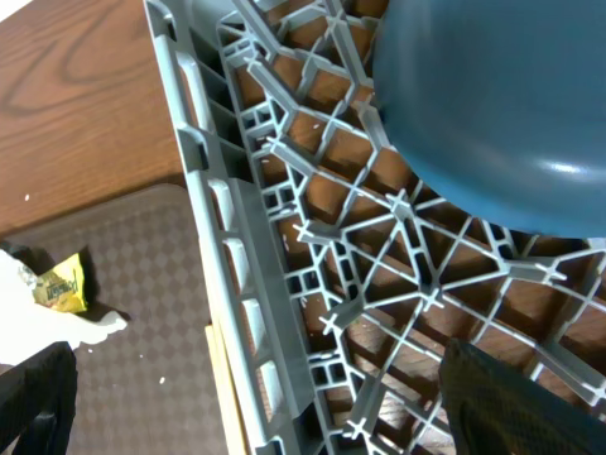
For this image, determine the depth of the point at <586, 204>. Measure in cm. Return JSON.
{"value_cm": 19.4}
Find the depth of the point at <28, 274>. Measure in cm. Return JSON.
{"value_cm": 37.3}
How far is the point at <586, 204> away from the point at <551, 437>? Measure in cm. Return JSON.
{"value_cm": 15.8}
Depth-wise, which is further back, the point at <551, 437> or the point at <383, 231>? Return JSON.
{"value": "point at <383, 231>"}
As seen in the photo, which lies farther from the camera: the point at <236, 346> or the point at <403, 316>? Return JSON.
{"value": "point at <403, 316>"}
Need depth of the point at <381, 231> from the camera. Measure in cm. Return JSON.
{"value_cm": 29.5}
